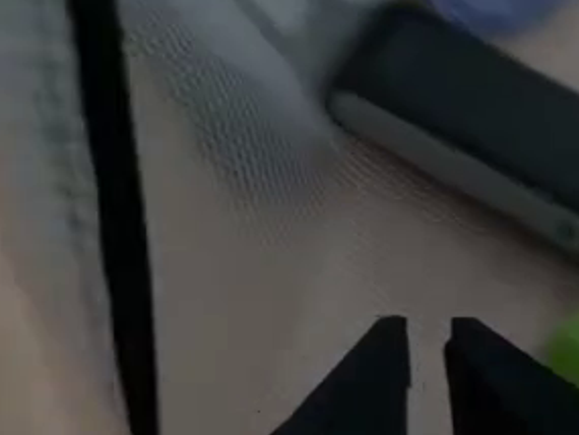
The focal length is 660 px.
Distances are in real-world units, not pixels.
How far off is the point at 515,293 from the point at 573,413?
11.1 centimetres

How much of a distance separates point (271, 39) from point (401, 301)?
99 mm

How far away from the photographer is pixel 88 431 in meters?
0.164

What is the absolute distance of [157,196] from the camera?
0.193m

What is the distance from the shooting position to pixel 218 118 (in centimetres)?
20.5

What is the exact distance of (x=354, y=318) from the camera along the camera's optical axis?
0.174 m

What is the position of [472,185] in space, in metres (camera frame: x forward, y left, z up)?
(0.181, -0.051, 0.009)

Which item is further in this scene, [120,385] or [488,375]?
[120,385]

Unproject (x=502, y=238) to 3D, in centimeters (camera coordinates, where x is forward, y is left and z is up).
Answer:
(18.0, -6.0, -0.6)

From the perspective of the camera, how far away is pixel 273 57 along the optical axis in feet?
0.711

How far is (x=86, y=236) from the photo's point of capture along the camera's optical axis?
186mm

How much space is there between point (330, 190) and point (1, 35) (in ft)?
0.388

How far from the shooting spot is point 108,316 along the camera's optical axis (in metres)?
0.177

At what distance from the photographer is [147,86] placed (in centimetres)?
21.2

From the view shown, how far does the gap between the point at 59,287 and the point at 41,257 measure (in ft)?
0.035

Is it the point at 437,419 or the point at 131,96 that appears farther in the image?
the point at 131,96

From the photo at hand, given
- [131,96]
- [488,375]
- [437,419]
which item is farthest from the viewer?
[131,96]

